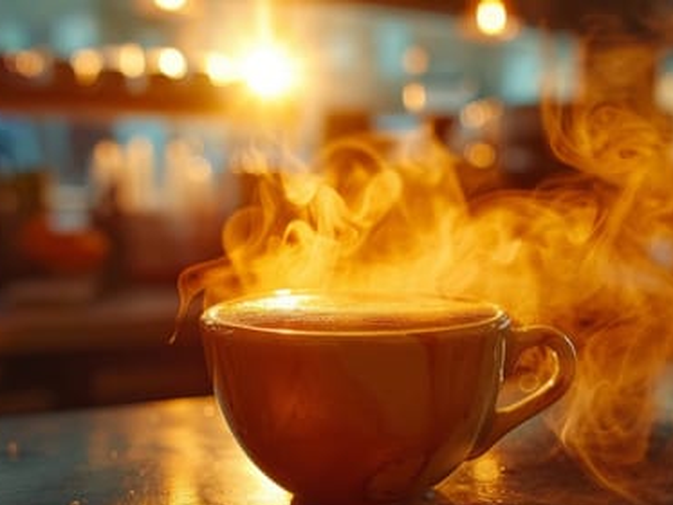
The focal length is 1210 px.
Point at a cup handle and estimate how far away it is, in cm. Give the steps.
Location: (538, 394)
Endpoints: (477, 457), (558, 330)
Size in pixels = sqrt((558 - 477)**2 + (457 - 330)**2) = 151 px
Physical size ~ 5.2 cm
Distance from the camera = focal length * physical size / size in pixels = 1210 * 5.2 / 151 = 41.7 cm
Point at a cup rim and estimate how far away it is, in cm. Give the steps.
Location: (356, 332)
Endpoints: (201, 318), (507, 314)
Size in pixels = sqrt((507 - 201)**2 + (318 - 314)**2) = 306 px
Physical size ~ 10.0 cm
Distance from the camera = focal length * physical size / size in pixels = 1210 * 10.0 / 306 = 39.5 cm
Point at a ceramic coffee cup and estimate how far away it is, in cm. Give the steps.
Location: (370, 386)
Endpoints: (215, 390), (569, 383)
Size in pixels = sqrt((569 - 215)**2 + (390 - 383)**2) = 354 px
Physical size ~ 11.1 cm
Distance from the camera = focal length * physical size / size in pixels = 1210 * 11.1 / 354 = 37.9 cm
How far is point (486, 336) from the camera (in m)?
0.383
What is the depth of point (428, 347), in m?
0.369
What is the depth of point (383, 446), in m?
0.373
